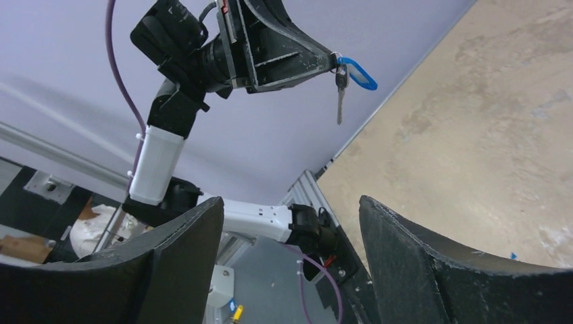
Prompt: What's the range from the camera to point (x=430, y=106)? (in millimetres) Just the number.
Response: 684

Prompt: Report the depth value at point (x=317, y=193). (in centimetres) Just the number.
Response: 85.3

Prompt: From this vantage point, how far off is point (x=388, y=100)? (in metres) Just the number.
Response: 0.809

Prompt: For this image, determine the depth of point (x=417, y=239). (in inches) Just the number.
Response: 3.6

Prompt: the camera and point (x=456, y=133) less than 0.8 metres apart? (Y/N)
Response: Y

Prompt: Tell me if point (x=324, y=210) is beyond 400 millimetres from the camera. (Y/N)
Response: Y

